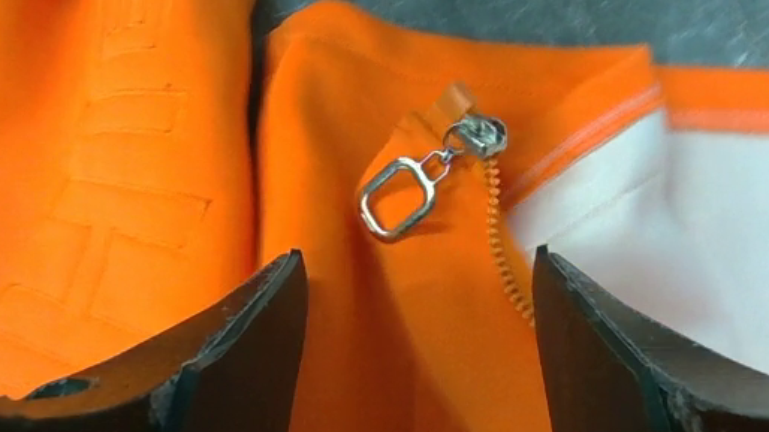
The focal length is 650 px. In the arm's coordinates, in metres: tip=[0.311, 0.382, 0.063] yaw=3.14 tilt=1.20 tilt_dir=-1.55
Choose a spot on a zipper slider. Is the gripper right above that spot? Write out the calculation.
Zipper slider: pixel (475, 138)
Spot straight below the gripper: (426, 289)
Gap right in the image ≈ 0.014 m
Gap up in the image ≈ 0.036 m
Image right, in the arm's axes = (cos(yaw), sin(yaw)) = (cos(3.14), sin(3.14)) = (-1.000, 0.002)
Image up, in the arm's axes = (-sin(yaw), cos(yaw)) = (-0.002, -1.000)
Move = gap right * image right + gap up * image up = 0.014 * (-1.000, 0.002) + 0.036 * (-0.002, -1.000) = (-0.014, -0.036) m
New position = tip + move = (0.311, 0.382) + (-0.014, -0.036) = (0.297, 0.346) m
Length of the move = sqrt((-0.014)^2 + (-0.036)^2) = 0.039 m
Lined up (within 0.02 m)? 0.039 >= 0.02, so no
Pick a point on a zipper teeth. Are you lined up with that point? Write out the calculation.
Zipper teeth: pixel (515, 295)
Spot straight below the gripper: (426, 289)
Gap right in the image ≈ 0.024 m
Gap up in the image ≈ -0.002 m
Image right, in the arm's axes = (cos(yaw), sin(yaw)) = (cos(3.14), sin(3.14)) = (-1.000, 0.002)
Image up, in the arm's axes = (-sin(yaw), cos(yaw)) = (-0.002, -1.000)
Move = gap right * image right + gap up * image up = 0.024 * (-1.000, 0.002) + (-0.002) * (-0.002, -1.000) = (-0.024, 0.002) m
New position = tip + move = (0.311, 0.382) + (-0.024, 0.002) = (0.287, 0.384) m
Length of the move = sqrt((-0.024)^2 + 0.002^2) = 0.024 m
Lined up (within 0.02 m)? 0.024 >= 0.02, so no
